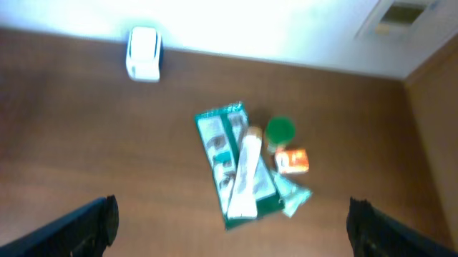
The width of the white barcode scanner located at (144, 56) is 9.7 cm.
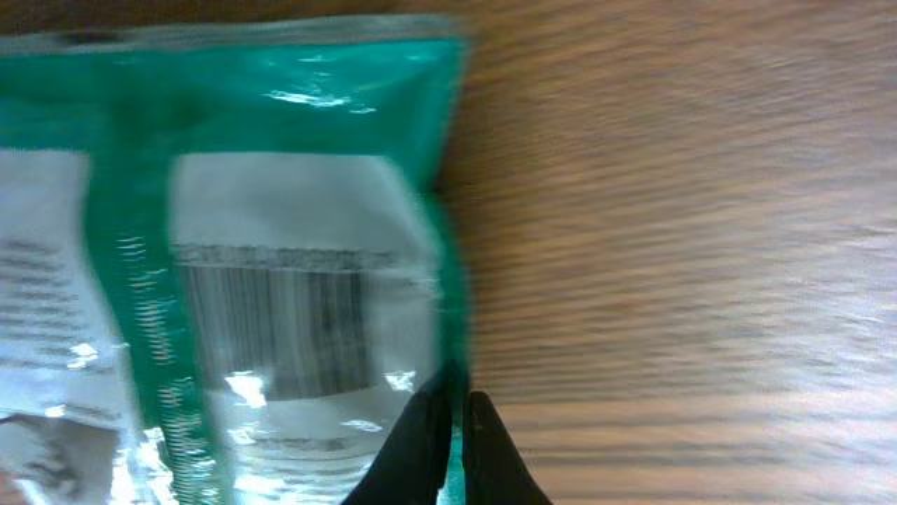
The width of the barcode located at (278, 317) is 3.5 cm.
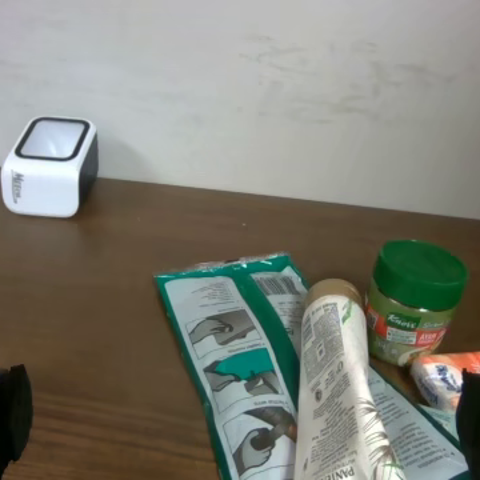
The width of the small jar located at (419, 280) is 6.1 cm.
